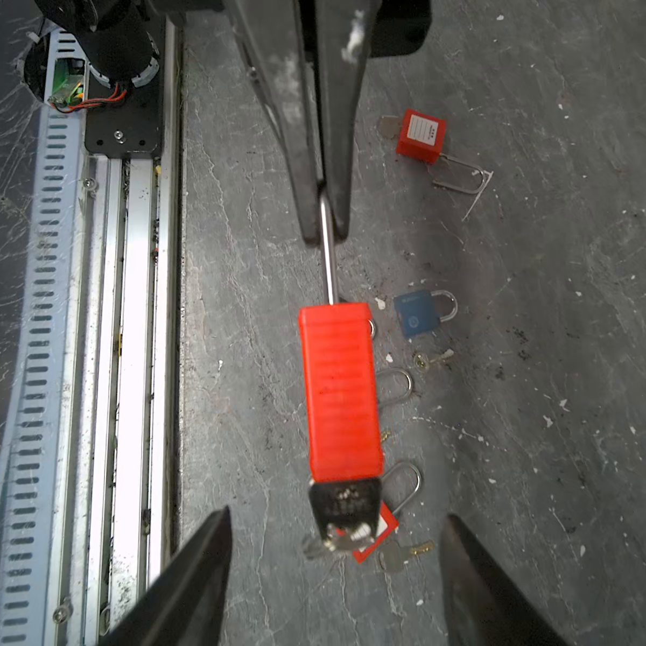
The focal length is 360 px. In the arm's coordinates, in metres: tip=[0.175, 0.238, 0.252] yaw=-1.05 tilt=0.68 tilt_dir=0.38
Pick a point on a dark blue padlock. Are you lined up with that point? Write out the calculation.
Dark blue padlock: pixel (413, 306)
Spot straight below the gripper: (327, 521)
Gap right in the picture ≈ 0.107 m
Gap up in the picture ≈ 0.118 m
Picture right, in the arm's axes = (cos(yaw), sin(yaw)) = (cos(-1.05), sin(-1.05)) = (0.498, -0.867)
Picture up, in the arm's axes = (-sin(yaw), cos(yaw)) = (0.867, 0.498)
Move = gap right * picture right + gap up * picture up = 0.107 * (0.498, -0.867) + 0.118 * (0.867, 0.498) = (0.156, -0.034) m
New position = tip + move = (0.175, 0.238) + (0.156, -0.034) = (0.331, 0.204) m
Distance to move = sqrt(0.156^2 + (-0.034)^2) = 0.160 m
Lined up (within 0.02 m)? 0.160 >= 0.02, so no
